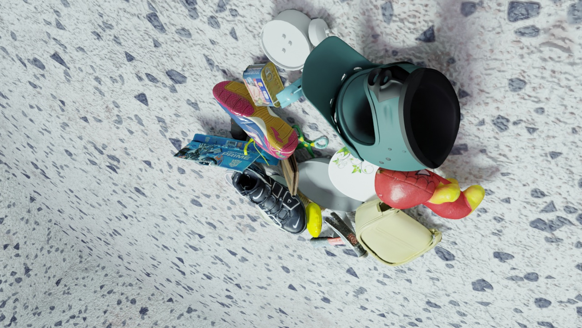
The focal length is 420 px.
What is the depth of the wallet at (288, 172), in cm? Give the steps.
Endpoints: (286, 158), (297, 194)
Actual size ≈ 9.5 cm
Apparent size = sqrt((297 - 286)^2 + (194 - 158)^2) = 38 px
Depth = focal length * actual size / apparent size = 420 * 9.5 / 38 = 105.0 cm
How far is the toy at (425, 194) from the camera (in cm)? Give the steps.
Endpoints: (374, 177), (483, 198)
Actual size ≈ 22.3 cm
Apparent size = sqrt((483 - 374)^2 + (198 - 177)^2) = 111 px
Depth = focal length * actual size / apparent size = 420 * 22.3 / 111 = 84.4 cm
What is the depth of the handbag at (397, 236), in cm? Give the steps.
Endpoints: (356, 210), (429, 250)
Actual size ≈ 21.0 cm
Apparent size = sqrt((429 - 356)^2 + (250 - 210)^2) = 83 px
Depth = focal length * actual size / apparent size = 420 * 21.0 / 83 = 106.3 cm
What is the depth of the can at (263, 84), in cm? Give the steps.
Endpoints: (268, 61), (268, 106)
Actual size ≈ 9.9 cm
Apparent size = 106 - 61 = 45 px
Depth = focal length * actual size / apparent size = 420 * 9.9 / 45 = 92.4 cm
